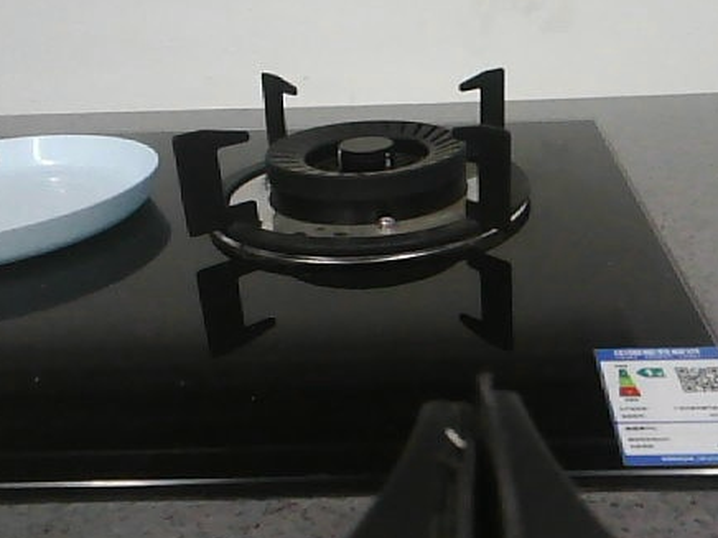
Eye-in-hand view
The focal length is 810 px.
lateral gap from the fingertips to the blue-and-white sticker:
2.7 in right
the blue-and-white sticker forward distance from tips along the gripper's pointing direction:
4.9 in
